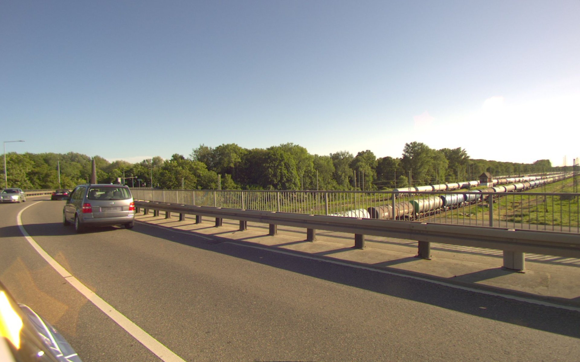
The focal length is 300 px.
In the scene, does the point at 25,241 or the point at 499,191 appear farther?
the point at 25,241

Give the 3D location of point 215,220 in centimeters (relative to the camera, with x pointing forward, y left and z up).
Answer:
(1149, 268, -151)

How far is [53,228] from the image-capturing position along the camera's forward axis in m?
11.2

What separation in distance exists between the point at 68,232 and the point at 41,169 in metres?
76.8

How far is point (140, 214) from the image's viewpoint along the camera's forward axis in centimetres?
958

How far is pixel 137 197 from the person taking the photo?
32.7 ft

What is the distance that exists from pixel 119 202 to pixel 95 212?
66cm

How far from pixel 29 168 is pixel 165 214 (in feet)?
256

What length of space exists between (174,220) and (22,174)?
7453cm

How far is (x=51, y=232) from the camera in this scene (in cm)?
1033

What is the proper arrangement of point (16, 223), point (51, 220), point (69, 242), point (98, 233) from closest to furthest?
1. point (69, 242)
2. point (98, 233)
3. point (16, 223)
4. point (51, 220)

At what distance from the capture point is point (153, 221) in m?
12.4

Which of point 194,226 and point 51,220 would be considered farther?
point 51,220

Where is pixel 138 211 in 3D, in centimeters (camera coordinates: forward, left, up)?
(960, 467, -98)

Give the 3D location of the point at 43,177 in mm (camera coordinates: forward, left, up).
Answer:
(69469, 55661, 629)

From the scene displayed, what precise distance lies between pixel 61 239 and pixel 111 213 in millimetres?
1510

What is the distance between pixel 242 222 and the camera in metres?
9.04

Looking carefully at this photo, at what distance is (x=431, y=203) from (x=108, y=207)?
363 inches

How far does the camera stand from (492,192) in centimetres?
705

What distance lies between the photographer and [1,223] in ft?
42.7

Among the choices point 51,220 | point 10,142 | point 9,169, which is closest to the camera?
point 51,220

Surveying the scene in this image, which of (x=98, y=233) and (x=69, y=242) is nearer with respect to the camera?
(x=69, y=242)

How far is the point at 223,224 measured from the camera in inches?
401
